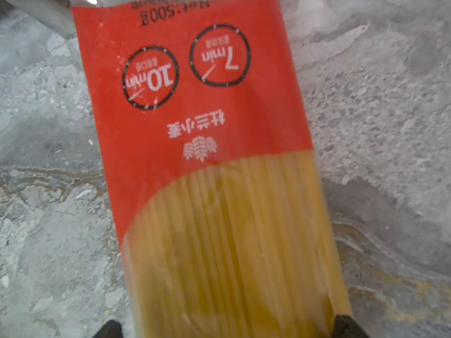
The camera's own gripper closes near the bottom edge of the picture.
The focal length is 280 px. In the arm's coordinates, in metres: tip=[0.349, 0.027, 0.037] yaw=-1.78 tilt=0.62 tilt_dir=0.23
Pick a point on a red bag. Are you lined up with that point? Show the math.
Red bag: pixel (197, 101)
Where the gripper would land if lowered straight down: (219, 335)
Gap right in the picture ≈ -0.004 m
Gap up in the picture ≈ 0.071 m
Picture right, in the arm's axes = (cos(yaw), sin(yaw)) = (cos(-1.78), sin(-1.78)) = (-0.208, -0.978)
Picture up, in the arm's axes = (-sin(yaw), cos(yaw)) = (0.978, -0.208)
Move = gap right × picture right + gap up × picture up = -0.004 × (-0.208, -0.978) + 0.071 × (0.978, -0.208) = (0.070, -0.011) m
Goal = tip + move = (0.349, 0.027) + (0.070, -0.011) = (0.419, 0.016) m
Distance to move = √(0.070² + (-0.011)²) = 0.071 m
Lined up (within 0.02 m)? 0.071 ≥ 0.02, so no
